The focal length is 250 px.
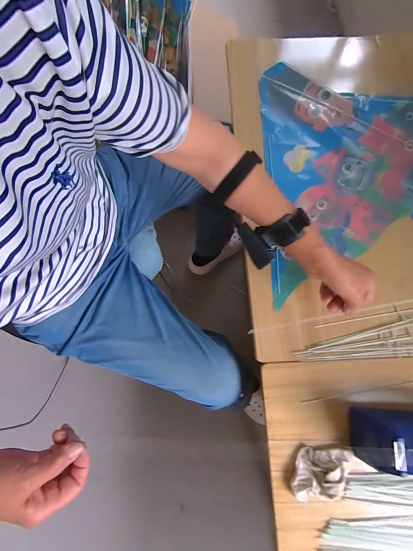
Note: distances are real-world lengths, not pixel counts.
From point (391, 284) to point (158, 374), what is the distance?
18.18 inches

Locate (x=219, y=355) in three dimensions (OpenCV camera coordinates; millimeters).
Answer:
(24, 146, 462)

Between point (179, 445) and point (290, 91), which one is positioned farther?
point (179, 445)

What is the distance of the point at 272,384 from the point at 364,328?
0.195m

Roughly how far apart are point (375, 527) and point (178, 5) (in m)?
1.285

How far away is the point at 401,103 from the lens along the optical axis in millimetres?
580

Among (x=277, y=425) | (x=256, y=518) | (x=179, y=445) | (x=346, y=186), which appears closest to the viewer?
(x=277, y=425)

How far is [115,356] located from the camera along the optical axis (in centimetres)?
43.2

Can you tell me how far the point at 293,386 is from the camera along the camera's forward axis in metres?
0.427

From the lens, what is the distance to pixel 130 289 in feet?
1.568

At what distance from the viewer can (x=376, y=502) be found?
383mm

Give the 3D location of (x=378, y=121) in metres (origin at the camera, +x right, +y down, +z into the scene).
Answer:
(0.379, -0.338, 0.557)

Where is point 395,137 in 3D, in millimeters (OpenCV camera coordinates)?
(407, -298, 544)

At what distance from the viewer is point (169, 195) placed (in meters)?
0.538

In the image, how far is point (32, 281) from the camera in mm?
283

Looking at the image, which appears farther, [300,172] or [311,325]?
[300,172]

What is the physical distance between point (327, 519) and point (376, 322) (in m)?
0.316

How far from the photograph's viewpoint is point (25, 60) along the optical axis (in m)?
0.146

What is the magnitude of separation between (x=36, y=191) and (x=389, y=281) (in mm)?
568

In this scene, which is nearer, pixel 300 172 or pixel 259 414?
pixel 300 172

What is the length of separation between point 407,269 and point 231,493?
836 millimetres

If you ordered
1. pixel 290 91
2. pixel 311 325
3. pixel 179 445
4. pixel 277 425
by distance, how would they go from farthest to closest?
pixel 179 445 → pixel 290 91 → pixel 311 325 → pixel 277 425

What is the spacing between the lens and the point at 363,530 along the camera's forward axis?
1.222 ft
